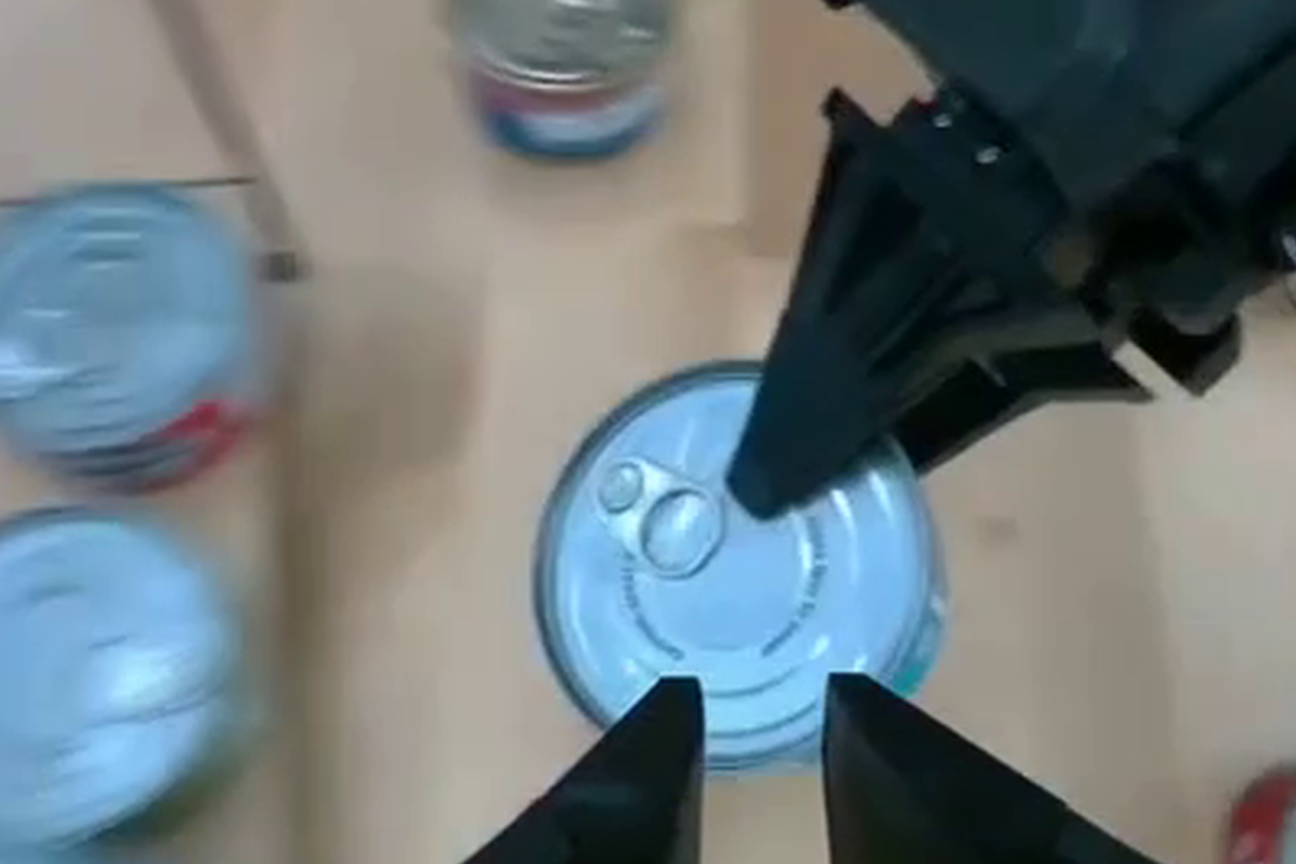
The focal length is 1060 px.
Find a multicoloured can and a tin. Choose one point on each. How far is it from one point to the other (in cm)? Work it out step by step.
Multicoloured can: pixel (563, 8), depth ≈ 37.0 cm
Tin: pixel (699, 592), depth ≈ 20.3 cm
Offset across the image ≈ 20.2 cm
Depth offset = 37.0 − 20.3 = 16.7 cm
Straight-line distance = √(offset across the image² + depth offset²) = √(20.2² + 16.7²) = 26.2 cm
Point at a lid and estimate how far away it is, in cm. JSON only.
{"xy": [50, 664], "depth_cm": 24.8}
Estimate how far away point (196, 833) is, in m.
0.266
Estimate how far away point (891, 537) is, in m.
0.200
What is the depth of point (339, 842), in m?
0.308
